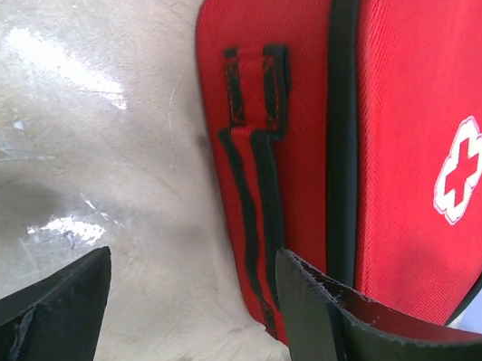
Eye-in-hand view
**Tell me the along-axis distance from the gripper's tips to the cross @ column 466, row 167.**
about 6.2 cm

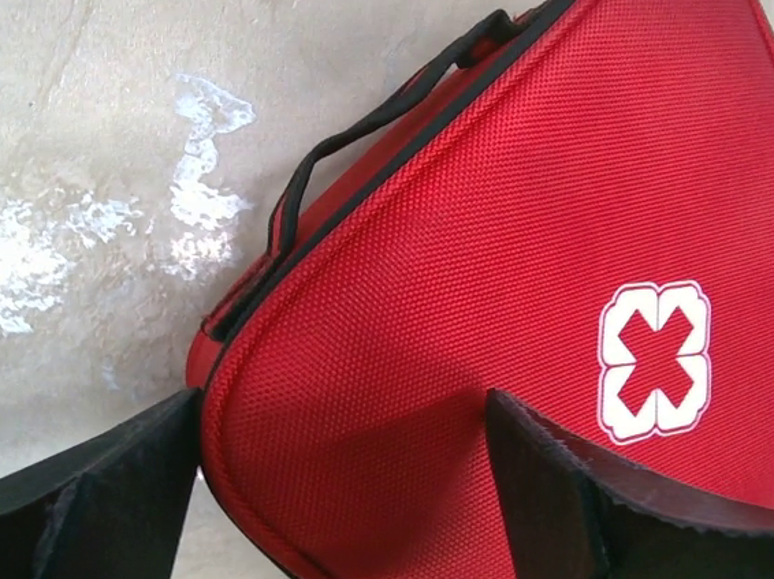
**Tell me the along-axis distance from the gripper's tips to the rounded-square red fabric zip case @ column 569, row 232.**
about 4.6 cm

